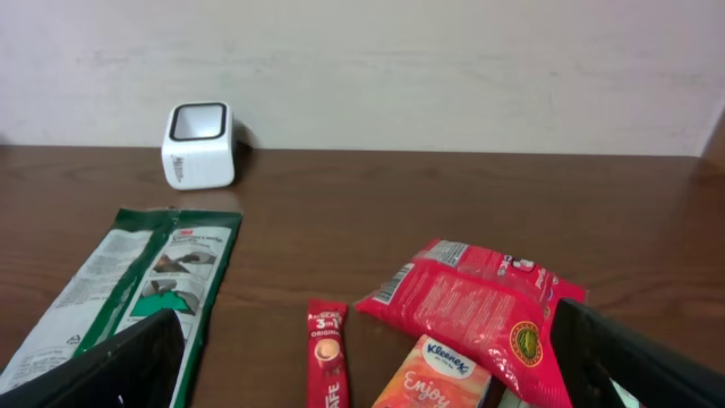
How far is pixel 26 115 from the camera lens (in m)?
0.600

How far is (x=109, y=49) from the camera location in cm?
54.1

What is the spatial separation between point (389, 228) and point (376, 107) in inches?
9.19

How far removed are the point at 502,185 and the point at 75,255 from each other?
0.521 meters

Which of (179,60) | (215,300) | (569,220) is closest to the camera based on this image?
(215,300)

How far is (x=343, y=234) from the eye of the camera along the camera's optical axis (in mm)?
415

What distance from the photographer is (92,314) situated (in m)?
0.294

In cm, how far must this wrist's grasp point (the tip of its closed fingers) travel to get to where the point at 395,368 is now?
19.9

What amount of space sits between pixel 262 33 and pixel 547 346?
51.1 cm

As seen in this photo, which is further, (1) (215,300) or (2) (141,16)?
(2) (141,16)

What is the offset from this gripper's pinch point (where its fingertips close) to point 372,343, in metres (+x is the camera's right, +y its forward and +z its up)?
(0.010, 0.194, -0.077)

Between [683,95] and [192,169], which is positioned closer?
[192,169]

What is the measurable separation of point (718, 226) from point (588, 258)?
19.6 cm

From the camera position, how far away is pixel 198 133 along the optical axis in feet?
1.611

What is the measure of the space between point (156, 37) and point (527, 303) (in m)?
0.584

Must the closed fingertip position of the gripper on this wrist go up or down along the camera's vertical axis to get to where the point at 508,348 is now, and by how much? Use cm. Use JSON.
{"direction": "down", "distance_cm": 6.2}

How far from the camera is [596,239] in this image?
1.335 feet

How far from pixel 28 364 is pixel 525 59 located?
633mm

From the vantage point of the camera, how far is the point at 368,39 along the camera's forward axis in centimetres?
52.2

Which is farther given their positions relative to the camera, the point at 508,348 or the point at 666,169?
the point at 666,169

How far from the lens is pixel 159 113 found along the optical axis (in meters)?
0.592

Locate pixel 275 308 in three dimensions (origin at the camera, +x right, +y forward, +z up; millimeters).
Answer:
(-73, 320, -93)

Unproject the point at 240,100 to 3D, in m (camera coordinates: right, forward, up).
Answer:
(-0.186, 0.576, 0.160)

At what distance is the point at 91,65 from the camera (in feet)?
1.818

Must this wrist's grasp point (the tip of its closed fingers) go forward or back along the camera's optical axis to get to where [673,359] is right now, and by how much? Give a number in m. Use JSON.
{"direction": "back", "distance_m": 0.031}

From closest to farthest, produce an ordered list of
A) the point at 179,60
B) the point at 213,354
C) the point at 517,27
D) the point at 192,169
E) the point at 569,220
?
the point at 213,354 < the point at 569,220 < the point at 192,169 < the point at 517,27 < the point at 179,60

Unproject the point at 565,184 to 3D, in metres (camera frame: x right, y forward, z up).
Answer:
(0.291, 0.515, 0.026)
